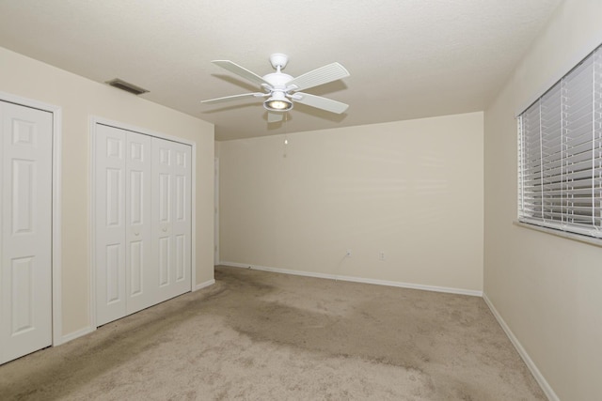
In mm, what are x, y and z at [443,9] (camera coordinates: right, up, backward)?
(872, 1168, -1744)

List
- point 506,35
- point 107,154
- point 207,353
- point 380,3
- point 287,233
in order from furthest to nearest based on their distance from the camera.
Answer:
point 287,233 > point 107,154 > point 207,353 > point 506,35 > point 380,3

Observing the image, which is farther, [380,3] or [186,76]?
[186,76]

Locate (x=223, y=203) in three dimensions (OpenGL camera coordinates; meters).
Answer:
(-1.54, -0.06, -5.67)

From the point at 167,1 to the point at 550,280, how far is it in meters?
2.99

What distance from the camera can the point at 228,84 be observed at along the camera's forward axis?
2.87 meters

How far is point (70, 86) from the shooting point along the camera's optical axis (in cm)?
265

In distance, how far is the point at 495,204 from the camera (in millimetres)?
3275

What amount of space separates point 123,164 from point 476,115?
4.43 metres

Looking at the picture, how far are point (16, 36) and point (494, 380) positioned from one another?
425 centimetres

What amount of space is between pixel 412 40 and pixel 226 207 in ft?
14.6

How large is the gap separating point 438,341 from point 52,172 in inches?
150

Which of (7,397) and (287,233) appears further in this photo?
(287,233)

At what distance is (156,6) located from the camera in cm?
174

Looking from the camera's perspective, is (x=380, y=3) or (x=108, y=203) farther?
(x=108, y=203)

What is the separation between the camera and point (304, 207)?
4961mm

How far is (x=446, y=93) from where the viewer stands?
3.14m

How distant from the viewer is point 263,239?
5.30 metres

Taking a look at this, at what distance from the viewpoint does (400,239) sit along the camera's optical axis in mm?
4281

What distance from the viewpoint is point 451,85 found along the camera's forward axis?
9.59 feet

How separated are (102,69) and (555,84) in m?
3.51

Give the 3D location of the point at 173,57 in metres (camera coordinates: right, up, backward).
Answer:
(-1.05, 1.18, -2.36)

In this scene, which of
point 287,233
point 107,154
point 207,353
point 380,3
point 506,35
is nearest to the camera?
point 380,3
